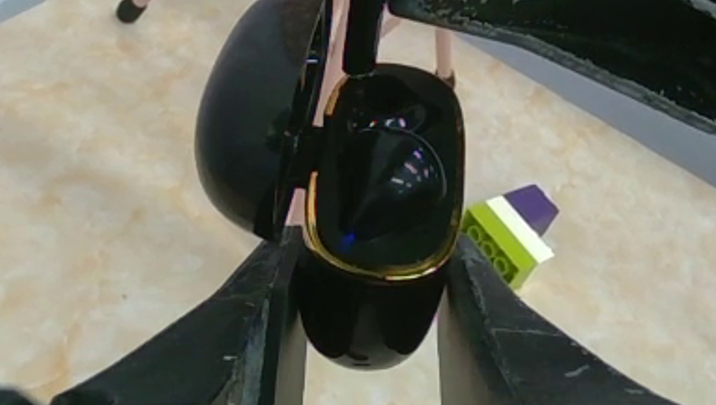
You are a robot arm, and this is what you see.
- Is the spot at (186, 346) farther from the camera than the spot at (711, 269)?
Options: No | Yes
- No
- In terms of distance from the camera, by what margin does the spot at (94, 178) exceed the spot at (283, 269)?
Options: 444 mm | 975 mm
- 444 mm
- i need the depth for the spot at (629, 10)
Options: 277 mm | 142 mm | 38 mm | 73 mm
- 142 mm
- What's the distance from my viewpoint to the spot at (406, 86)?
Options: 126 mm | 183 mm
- 126 mm
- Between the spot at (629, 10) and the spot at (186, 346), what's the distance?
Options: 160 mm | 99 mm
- 99 mm
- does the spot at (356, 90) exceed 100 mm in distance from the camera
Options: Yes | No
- Yes
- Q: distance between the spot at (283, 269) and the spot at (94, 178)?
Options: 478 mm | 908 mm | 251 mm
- 478 mm
